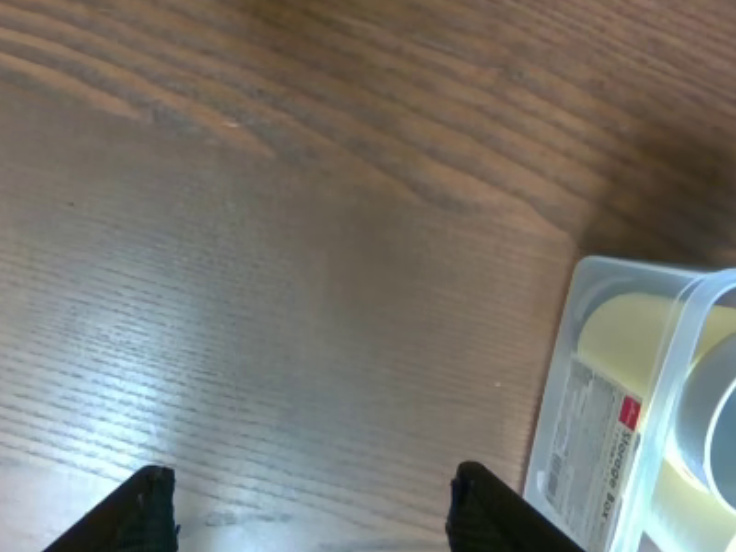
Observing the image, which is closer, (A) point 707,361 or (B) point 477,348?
(A) point 707,361

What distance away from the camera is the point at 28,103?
0.818 ft

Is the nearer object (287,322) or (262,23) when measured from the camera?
(262,23)

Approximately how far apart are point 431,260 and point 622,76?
13.1cm

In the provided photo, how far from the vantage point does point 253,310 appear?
293 mm

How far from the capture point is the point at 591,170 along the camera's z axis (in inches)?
12.58

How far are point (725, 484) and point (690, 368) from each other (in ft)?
0.18

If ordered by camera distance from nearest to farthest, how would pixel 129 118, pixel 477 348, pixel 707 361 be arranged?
pixel 707 361 < pixel 129 118 < pixel 477 348

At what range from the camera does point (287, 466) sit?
1.033ft

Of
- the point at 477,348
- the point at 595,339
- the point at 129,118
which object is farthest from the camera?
the point at 477,348

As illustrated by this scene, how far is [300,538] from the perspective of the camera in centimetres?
32.6

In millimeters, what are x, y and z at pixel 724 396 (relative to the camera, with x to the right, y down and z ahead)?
(126, 43, 227)

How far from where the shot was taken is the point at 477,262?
0.32m

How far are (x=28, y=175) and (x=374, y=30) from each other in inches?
6.78

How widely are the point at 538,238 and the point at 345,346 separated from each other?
0.12m

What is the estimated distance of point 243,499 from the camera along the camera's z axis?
313 mm

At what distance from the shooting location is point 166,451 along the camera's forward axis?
29.7 centimetres

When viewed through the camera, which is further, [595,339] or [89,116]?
[595,339]

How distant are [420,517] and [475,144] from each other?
0.21 meters

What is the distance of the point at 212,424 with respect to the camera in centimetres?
30.0

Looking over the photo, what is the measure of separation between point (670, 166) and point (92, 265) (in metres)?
0.30

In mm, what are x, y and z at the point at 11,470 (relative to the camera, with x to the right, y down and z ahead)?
(-179, 98, 280)

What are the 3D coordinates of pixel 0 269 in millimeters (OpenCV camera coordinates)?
(-171, -3, 260)
